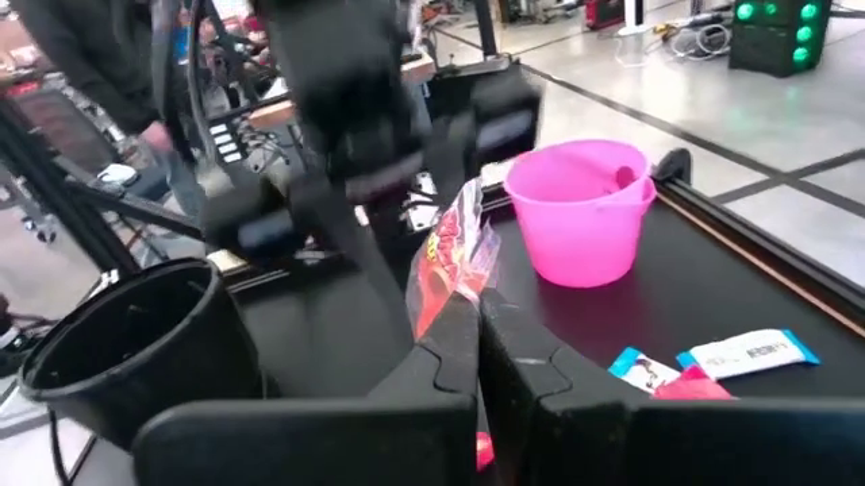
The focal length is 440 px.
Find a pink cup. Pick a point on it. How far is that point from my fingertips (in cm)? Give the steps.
Where the fingertips would meet: at (474, 313), depth ≈ 10.9 cm
Pink cup: at (592, 186), depth ≈ 52.4 cm
Ahead = object depth - fingertip depth = 52.4 - 10.9 = 41.5 cm
Right of the fingertips ≈ 18.2 cm
Down from the fingertips ≈ -8.0 cm
Total distance = √(ahead² + right² + down²) = √(41.5² + 18.2² + (-8.0)²) = 46.0 cm
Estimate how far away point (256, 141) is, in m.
2.050
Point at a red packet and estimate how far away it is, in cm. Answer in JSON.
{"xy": [692, 386], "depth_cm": 33.2}
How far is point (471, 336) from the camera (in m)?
0.079
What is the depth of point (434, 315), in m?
0.113
